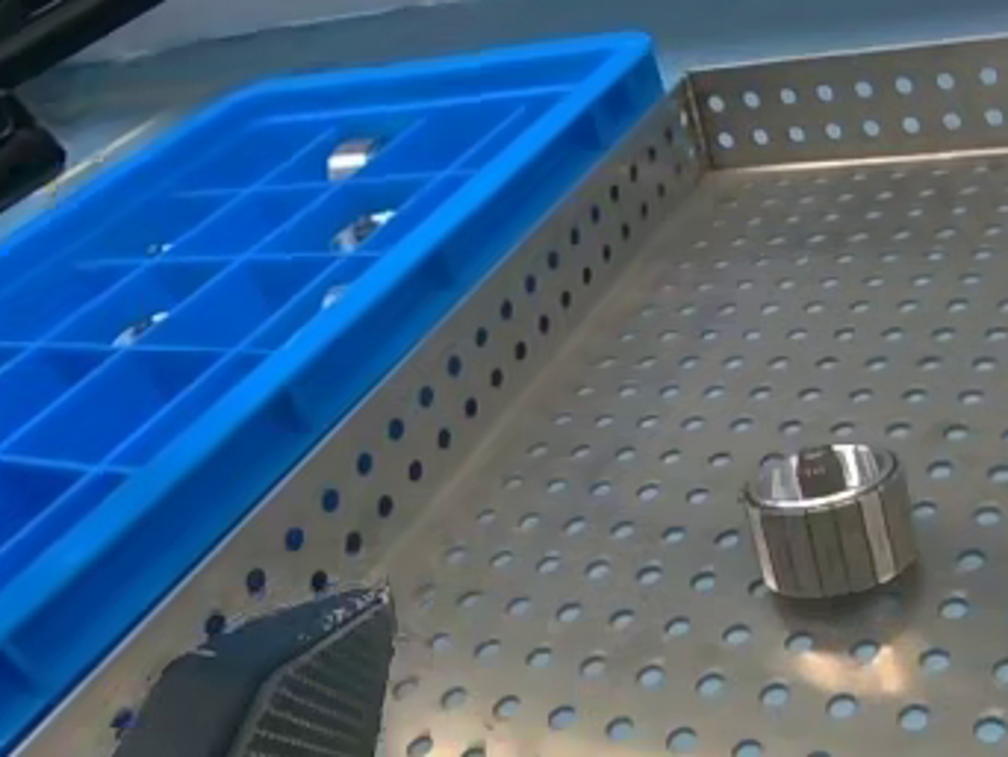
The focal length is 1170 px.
To fit around the round ridged roller at column 829, row 508, the fingers should spread 3.8 cm.
The distance from the camera to the round ridged roller at column 829, row 508 is 26.6 cm.
